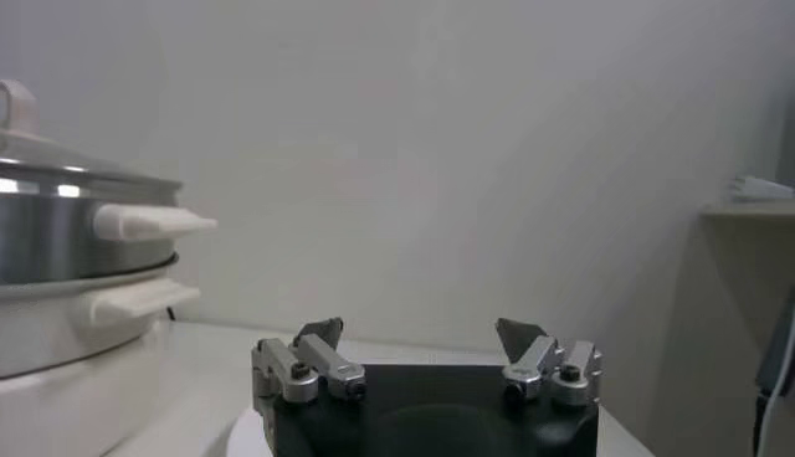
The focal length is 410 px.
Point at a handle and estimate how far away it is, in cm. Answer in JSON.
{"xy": [126, 222], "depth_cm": 27.1}
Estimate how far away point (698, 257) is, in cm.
71.0
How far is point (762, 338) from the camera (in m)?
0.730
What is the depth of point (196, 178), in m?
0.650
